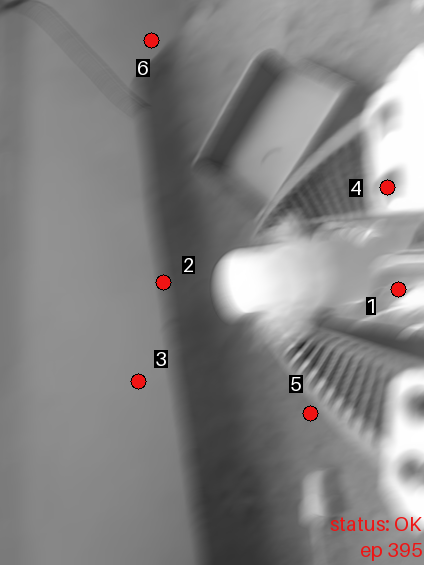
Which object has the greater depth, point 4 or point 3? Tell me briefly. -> Point 3 lies farther out.
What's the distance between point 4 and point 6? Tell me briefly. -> I'd say 92.7cm.
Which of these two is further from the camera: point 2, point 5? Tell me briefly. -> It would be point 2.
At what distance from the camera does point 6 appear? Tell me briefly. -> 84.5cm or so.
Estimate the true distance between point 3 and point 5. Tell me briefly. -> I'd say 22.9cm.
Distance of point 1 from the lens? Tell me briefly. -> The depth is 36.4cm.
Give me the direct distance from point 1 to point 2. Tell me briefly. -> Close to 35.2cm.
